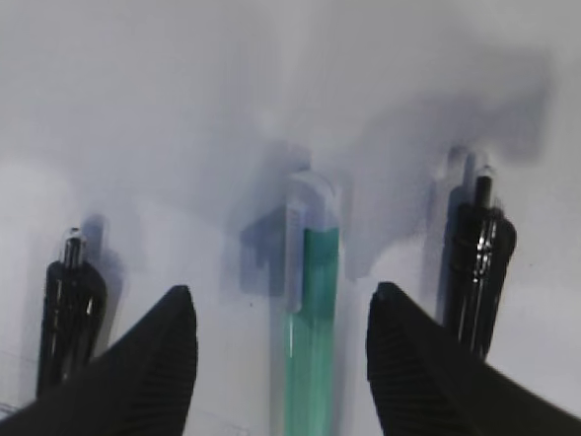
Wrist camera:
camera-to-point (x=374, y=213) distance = 132mm
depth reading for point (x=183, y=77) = 118mm
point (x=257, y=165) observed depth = 127mm
